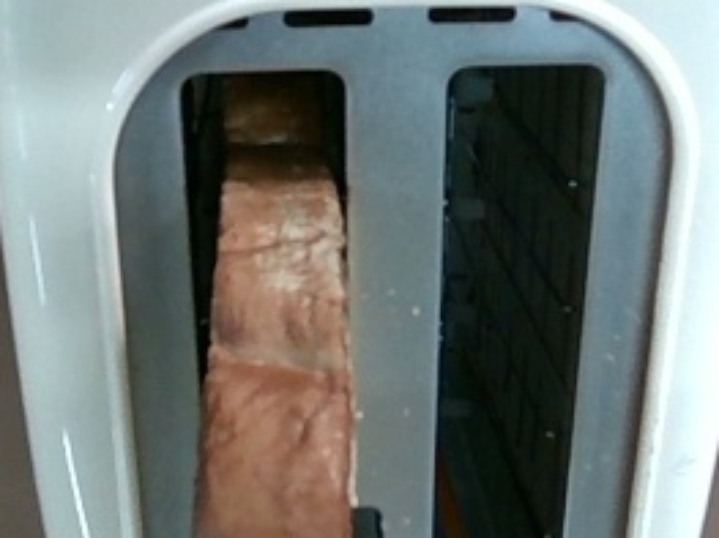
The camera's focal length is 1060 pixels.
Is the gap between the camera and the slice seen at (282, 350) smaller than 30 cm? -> yes
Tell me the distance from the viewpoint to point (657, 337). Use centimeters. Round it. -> around 18 cm
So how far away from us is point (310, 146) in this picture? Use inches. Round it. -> around 7 in
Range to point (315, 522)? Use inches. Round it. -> around 5 in
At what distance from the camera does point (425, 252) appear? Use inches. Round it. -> around 7 in
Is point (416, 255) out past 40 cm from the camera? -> no
